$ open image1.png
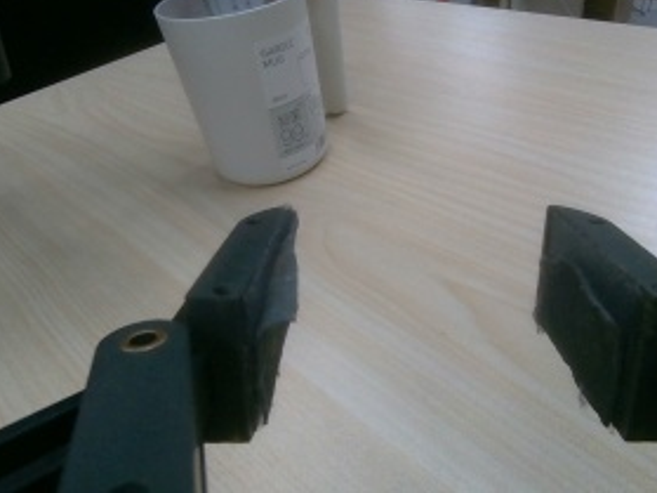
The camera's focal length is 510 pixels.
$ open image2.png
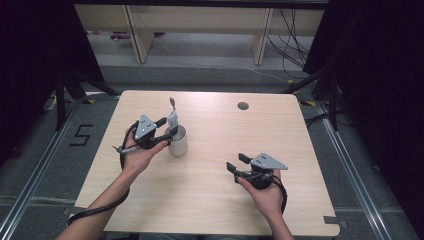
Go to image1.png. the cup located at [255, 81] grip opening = 6.8 cm
